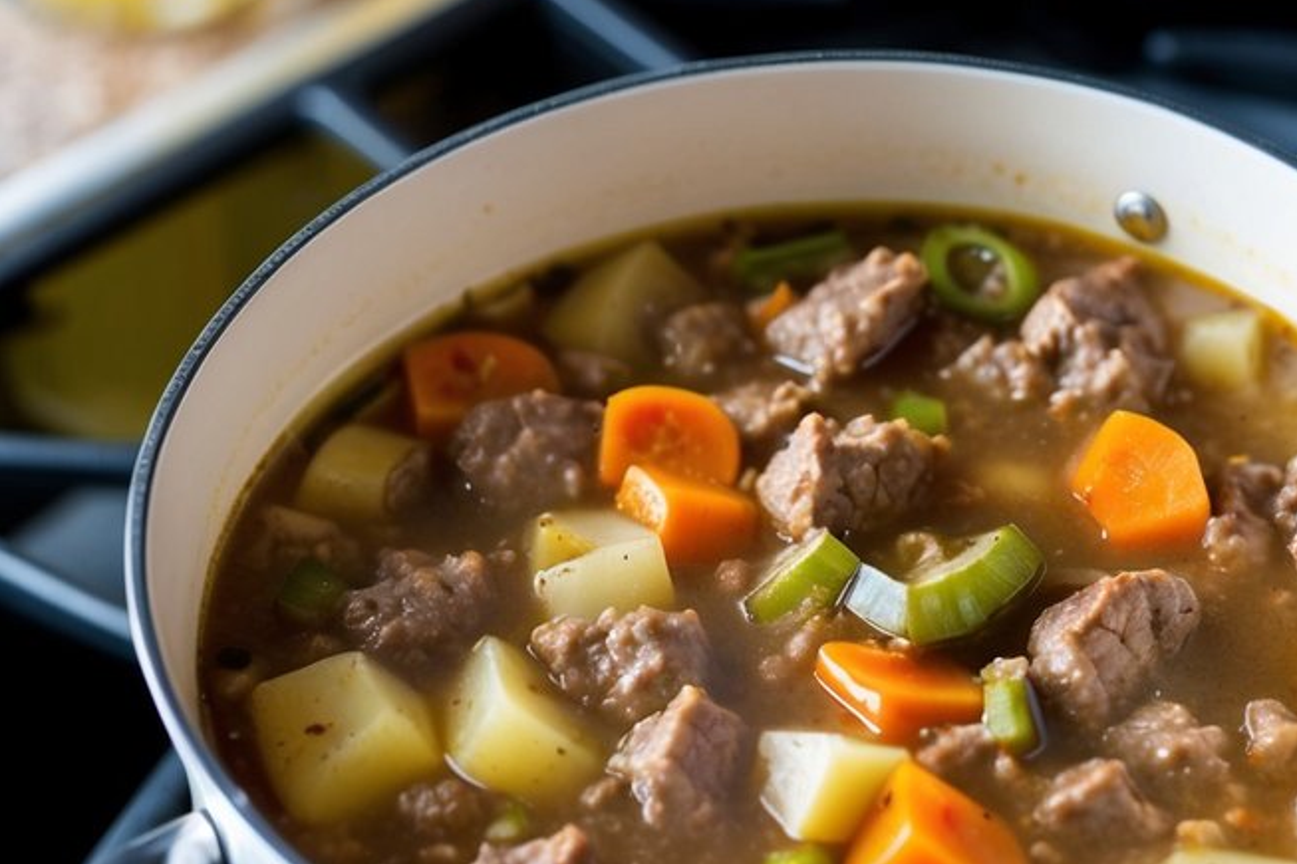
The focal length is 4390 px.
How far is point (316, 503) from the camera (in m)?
0.75
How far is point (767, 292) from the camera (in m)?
0.79
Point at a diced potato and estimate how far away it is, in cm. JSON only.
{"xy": [344, 737], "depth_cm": 69.3}
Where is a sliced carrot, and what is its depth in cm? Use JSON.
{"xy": [936, 859], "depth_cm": 66.5}
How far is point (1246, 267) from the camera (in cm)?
76.7
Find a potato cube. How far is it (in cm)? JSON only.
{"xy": [517, 727], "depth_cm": 69.6}
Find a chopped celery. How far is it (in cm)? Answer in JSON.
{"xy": [948, 586], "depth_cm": 71.9}
